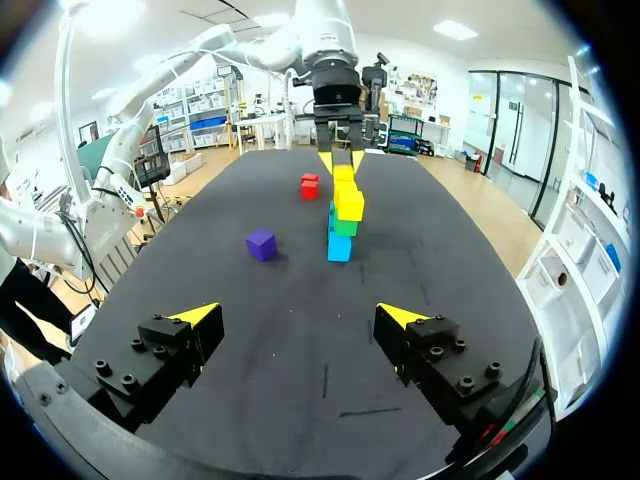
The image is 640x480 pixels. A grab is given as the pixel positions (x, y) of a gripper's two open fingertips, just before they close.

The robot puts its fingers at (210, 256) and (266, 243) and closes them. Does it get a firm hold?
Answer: No

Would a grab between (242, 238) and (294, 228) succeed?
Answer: No

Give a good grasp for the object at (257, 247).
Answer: [[236, 250], [289, 247]]

